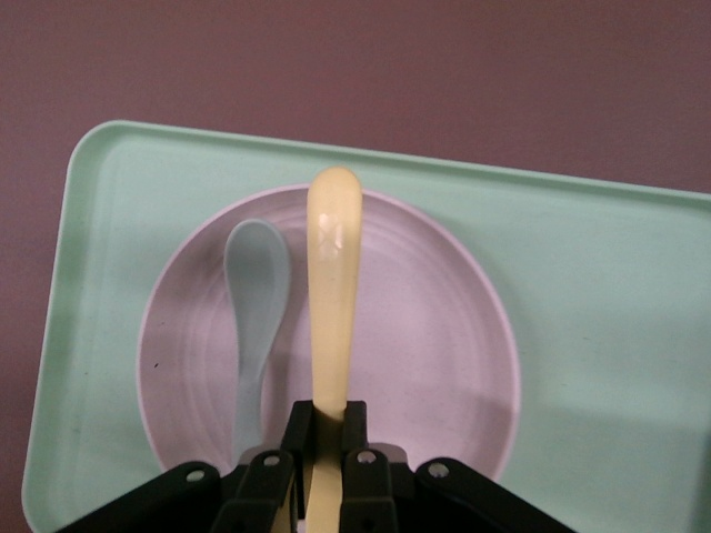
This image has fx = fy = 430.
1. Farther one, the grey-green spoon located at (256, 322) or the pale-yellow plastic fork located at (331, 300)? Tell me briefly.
The grey-green spoon, I'd say.
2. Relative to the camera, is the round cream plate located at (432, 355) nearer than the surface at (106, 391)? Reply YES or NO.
YES.
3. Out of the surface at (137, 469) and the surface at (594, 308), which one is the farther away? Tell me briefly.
Probably the surface at (137, 469).
